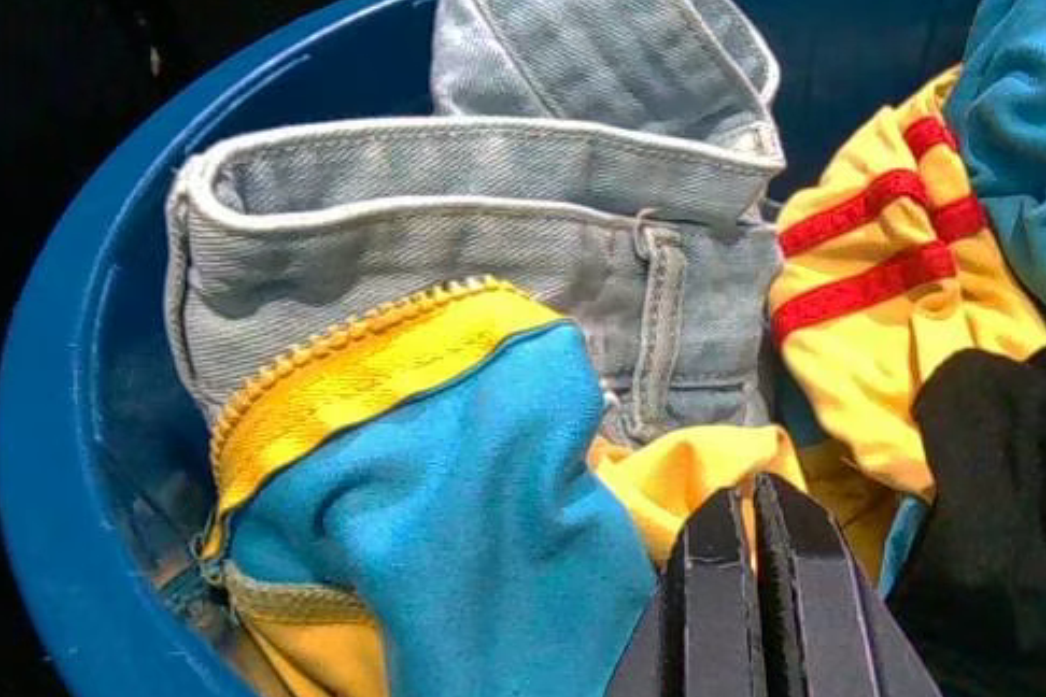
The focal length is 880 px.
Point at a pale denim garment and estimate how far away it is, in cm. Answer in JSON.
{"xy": [597, 162], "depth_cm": 20.1}
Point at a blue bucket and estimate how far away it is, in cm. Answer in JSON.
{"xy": [104, 480], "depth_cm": 13.9}
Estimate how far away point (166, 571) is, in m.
0.152
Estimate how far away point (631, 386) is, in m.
0.222
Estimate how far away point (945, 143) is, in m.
0.261
